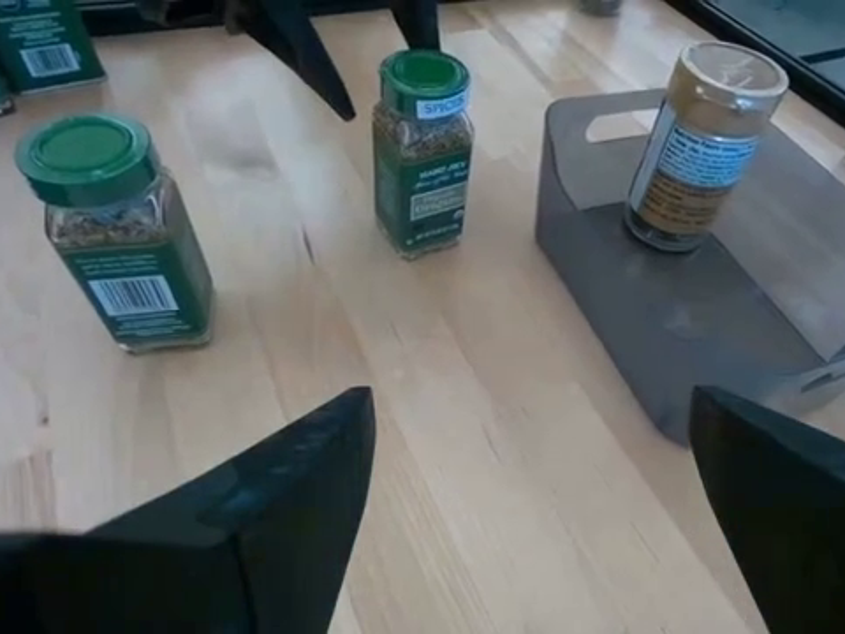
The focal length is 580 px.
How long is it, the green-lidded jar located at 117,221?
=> 106mm
